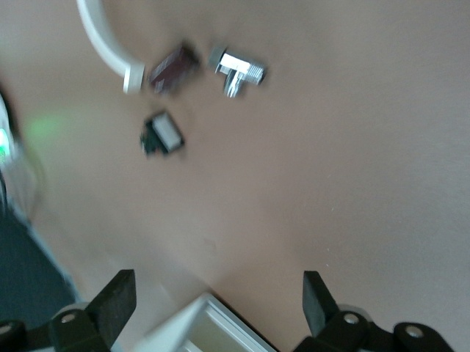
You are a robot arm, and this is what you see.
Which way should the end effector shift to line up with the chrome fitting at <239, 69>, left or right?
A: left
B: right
B
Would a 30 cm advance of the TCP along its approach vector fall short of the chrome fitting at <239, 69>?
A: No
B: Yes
A
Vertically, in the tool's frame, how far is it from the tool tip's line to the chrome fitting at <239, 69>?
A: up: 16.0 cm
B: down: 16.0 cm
A
